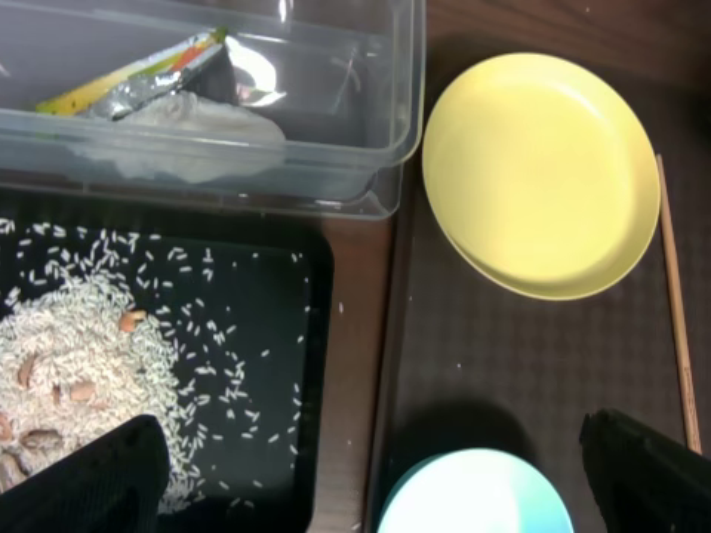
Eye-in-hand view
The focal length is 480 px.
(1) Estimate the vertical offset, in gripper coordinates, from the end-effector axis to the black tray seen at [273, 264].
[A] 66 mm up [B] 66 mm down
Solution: B
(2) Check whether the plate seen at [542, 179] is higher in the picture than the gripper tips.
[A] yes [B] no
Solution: A
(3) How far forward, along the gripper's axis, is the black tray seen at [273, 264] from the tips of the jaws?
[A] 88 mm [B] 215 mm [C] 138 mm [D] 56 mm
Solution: B
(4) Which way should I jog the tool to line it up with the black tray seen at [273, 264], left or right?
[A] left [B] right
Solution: A
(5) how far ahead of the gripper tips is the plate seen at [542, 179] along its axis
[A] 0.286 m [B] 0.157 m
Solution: A
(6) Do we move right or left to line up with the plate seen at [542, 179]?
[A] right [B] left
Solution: A
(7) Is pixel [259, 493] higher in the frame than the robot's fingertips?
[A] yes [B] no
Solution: B
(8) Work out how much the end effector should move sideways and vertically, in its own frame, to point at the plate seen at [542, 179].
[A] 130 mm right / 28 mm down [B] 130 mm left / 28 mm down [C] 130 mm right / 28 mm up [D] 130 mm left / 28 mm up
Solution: A
